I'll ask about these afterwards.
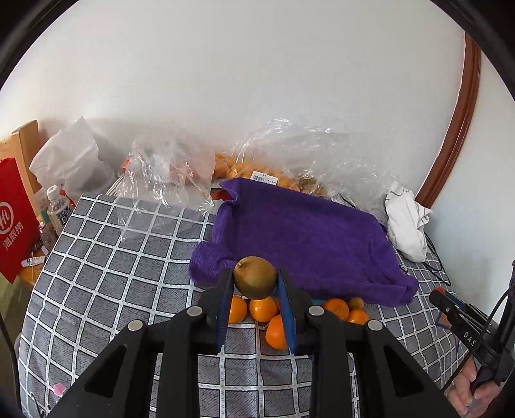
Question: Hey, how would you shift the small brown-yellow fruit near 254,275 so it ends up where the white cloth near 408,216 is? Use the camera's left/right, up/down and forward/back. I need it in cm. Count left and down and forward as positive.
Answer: -38.1, -4.4, 27.3

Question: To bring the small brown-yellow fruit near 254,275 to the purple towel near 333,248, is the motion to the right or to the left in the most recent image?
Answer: right

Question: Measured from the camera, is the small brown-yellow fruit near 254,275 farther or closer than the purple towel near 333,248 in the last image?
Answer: closer

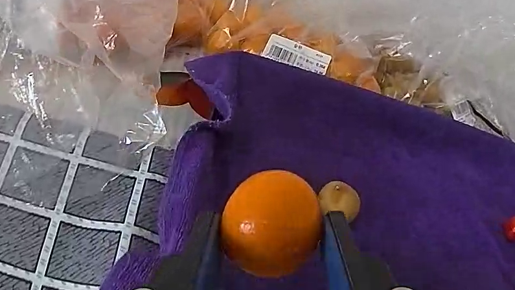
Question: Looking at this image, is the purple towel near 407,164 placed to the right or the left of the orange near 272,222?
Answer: right

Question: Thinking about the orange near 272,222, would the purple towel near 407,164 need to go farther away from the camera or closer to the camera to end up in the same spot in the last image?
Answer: closer

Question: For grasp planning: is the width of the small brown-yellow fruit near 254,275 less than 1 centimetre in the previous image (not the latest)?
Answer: no

